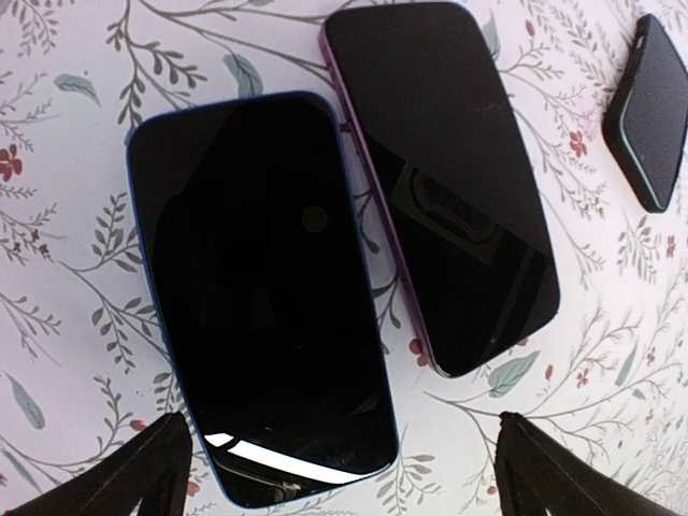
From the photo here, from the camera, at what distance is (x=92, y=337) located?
0.355ft

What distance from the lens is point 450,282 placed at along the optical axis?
0.422 feet

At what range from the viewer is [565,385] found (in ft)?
0.538

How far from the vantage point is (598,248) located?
16.3cm

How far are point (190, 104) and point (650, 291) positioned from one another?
0.276 metres

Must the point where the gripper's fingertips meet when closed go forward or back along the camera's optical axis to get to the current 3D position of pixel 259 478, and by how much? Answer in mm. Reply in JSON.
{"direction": "forward", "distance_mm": 22}

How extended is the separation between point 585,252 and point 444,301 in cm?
9.5

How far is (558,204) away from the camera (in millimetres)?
153

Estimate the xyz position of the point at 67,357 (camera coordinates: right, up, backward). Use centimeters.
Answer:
(-10.1, -3.9, -10.6)

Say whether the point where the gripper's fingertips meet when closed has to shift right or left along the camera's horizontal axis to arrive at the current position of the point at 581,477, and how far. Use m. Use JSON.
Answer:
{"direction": "right", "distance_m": 0.049}

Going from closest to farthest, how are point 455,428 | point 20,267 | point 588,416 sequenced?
point 20,267, point 455,428, point 588,416

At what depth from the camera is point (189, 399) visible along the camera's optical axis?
0.109 metres

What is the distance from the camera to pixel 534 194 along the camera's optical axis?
0.138 m

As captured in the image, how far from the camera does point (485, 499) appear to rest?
0.157 meters

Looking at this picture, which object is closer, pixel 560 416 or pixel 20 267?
pixel 20 267

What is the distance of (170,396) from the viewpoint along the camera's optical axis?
11.6 centimetres

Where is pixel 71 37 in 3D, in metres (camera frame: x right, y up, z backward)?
(-0.103, 0.083, -0.097)

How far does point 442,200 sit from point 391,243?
0.95 inches

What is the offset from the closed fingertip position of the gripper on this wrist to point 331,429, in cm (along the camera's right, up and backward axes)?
(-0.4, -1.2, -2.8)

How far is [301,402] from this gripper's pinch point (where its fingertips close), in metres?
0.028

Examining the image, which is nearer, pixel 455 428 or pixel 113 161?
pixel 113 161

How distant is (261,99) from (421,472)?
6.56 inches

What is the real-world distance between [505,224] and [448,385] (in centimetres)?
7.1

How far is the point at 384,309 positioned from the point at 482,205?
5.4 centimetres

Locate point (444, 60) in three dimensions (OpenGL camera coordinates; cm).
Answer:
(4.0, 7.4, -12.5)

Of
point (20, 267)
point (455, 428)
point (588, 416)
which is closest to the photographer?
point (20, 267)

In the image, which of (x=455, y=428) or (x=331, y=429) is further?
(x=455, y=428)
